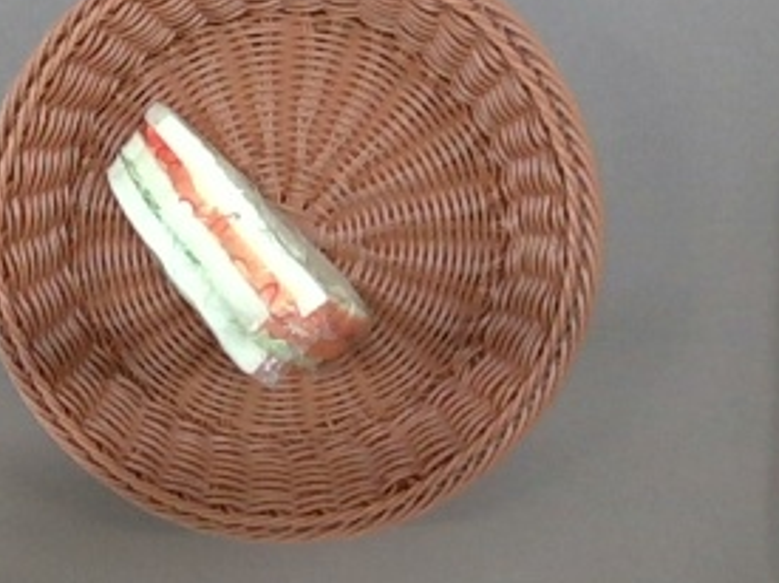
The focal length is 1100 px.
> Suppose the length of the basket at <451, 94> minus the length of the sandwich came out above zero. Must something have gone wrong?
no
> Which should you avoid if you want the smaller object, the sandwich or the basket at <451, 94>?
the basket
